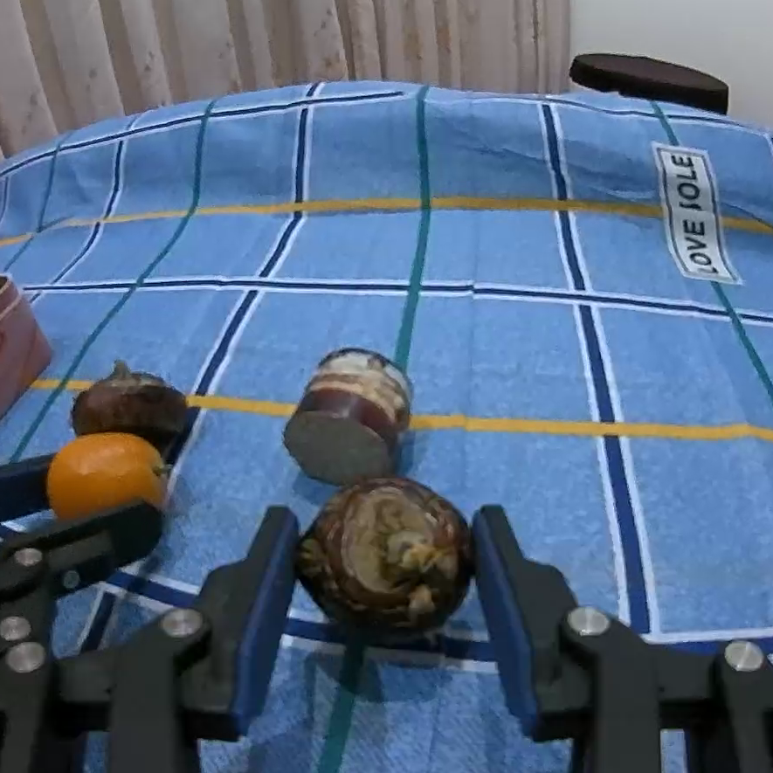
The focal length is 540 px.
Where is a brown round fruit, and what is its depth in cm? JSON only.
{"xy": [384, 560], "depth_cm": 10.6}
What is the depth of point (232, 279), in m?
0.27
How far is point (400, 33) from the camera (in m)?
1.36
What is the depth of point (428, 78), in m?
1.54
